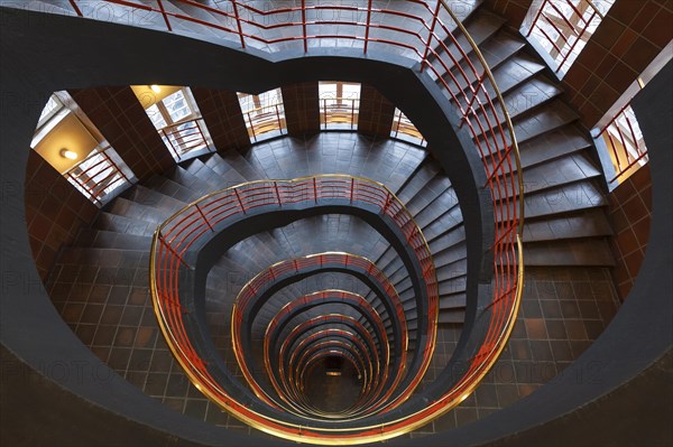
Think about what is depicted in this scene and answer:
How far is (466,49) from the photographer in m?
6.02

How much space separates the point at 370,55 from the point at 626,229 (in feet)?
13.7

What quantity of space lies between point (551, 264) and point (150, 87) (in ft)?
25.5

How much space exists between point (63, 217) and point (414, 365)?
6875mm

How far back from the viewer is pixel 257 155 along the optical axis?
32.4ft

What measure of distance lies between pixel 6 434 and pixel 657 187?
11.7 feet

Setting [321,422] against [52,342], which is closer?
[52,342]

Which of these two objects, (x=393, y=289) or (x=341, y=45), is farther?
(x=393, y=289)

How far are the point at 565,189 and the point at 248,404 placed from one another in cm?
522

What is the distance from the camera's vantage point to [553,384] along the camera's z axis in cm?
235

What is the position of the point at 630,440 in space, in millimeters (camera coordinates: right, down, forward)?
(1184, 875, 1531)

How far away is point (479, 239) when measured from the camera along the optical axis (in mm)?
4805

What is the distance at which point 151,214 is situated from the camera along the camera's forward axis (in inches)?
297

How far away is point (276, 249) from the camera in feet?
31.0

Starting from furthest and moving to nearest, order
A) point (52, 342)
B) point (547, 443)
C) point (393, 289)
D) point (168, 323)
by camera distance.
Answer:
1. point (393, 289)
2. point (168, 323)
3. point (52, 342)
4. point (547, 443)

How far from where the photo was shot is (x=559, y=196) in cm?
556

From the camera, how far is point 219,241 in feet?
21.7

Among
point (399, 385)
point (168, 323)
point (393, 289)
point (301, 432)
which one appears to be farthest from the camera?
point (393, 289)

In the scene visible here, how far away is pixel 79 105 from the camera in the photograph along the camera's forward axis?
6637 mm

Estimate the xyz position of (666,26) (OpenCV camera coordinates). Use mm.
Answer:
(4008, -2395, 4621)

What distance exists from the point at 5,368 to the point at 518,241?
393cm

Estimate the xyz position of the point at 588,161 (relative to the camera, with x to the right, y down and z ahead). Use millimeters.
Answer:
(3755, -920, 5680)

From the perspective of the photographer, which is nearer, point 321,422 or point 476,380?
point 476,380
